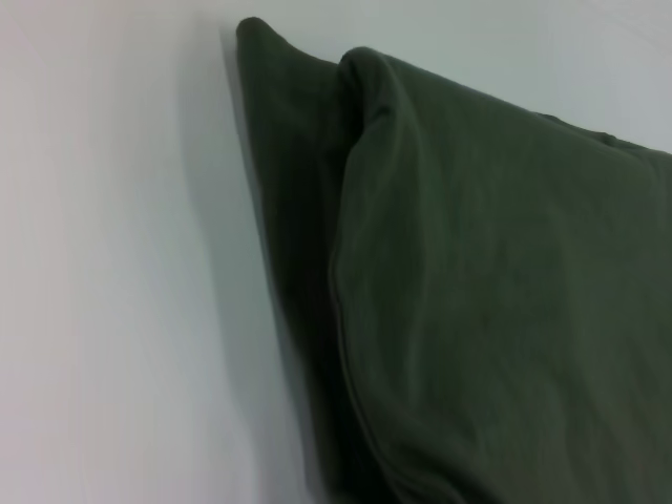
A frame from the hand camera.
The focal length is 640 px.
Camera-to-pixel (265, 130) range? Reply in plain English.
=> Pixel (265, 130) sits 23.3 cm from the camera.
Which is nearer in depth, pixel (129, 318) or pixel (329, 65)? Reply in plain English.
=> Comparing how far pixel (129, 318) and pixel (329, 65) are from the camera, the nearer is pixel (129, 318).
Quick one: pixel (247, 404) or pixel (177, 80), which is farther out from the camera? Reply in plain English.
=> Of the pair pixel (177, 80) and pixel (247, 404), the one farther out is pixel (177, 80).
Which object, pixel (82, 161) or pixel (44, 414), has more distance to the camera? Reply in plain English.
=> Between pixel (44, 414) and pixel (82, 161), the one that lies farther from the camera is pixel (82, 161).
